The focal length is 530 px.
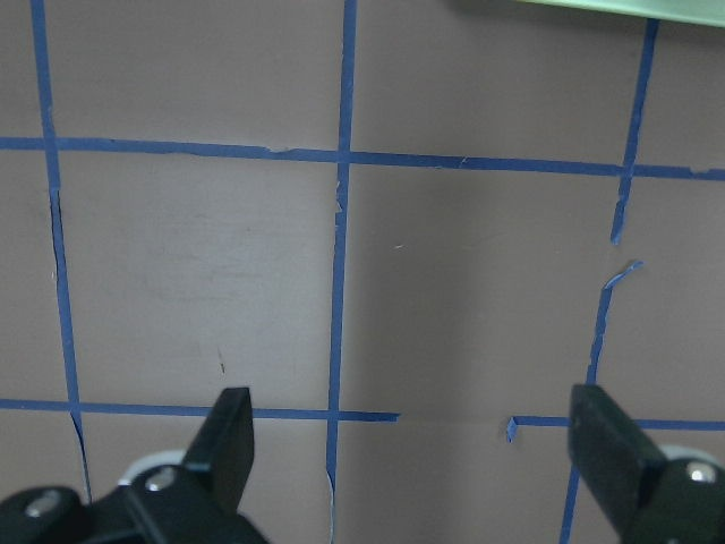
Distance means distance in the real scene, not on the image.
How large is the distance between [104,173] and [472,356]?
0.354 meters

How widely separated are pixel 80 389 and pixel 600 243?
0.486 meters

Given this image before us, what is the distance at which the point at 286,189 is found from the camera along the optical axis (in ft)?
1.451

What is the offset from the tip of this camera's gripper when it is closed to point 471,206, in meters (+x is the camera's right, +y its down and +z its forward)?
(0.074, -0.093, 0.293)

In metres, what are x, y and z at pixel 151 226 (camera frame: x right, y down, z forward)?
(-0.186, -0.037, 0.446)

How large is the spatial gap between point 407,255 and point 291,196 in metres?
0.111

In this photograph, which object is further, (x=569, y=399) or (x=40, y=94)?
(x=569, y=399)

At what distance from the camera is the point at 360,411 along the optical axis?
0.497m

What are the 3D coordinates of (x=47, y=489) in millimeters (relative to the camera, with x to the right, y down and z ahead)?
(-59, 40, 96)

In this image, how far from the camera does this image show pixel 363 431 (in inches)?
19.80

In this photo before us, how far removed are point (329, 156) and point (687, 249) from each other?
1.063 ft

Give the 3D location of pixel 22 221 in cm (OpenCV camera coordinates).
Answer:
(-29.5, -4.1, 44.5)

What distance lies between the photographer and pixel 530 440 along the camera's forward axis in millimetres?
510

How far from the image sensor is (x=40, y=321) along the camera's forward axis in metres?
0.467

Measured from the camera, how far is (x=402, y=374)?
489mm

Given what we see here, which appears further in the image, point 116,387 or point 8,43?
point 116,387

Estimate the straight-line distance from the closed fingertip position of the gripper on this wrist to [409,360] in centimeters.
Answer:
33.1

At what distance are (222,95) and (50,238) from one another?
0.192 m

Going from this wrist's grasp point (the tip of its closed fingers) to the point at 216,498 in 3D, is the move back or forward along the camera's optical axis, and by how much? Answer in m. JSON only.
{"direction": "back", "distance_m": 0.050}

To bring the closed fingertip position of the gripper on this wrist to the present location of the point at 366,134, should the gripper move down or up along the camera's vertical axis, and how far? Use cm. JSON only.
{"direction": "up", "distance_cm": 15.0}

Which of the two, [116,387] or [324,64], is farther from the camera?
[116,387]

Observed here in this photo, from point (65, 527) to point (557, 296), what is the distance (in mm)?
443

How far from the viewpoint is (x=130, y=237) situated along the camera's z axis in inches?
17.66

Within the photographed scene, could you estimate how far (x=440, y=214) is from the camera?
17.85 inches

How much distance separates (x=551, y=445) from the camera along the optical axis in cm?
51.2
